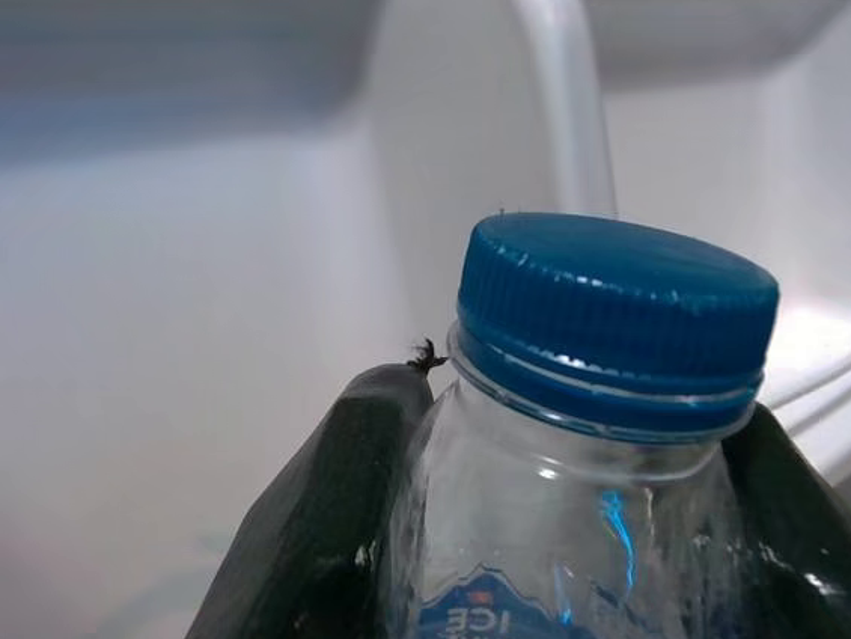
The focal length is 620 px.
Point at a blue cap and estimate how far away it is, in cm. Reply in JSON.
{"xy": [610, 312], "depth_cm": 5.8}
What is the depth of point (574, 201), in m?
0.116
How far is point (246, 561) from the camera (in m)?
0.062
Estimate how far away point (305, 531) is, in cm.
6.1
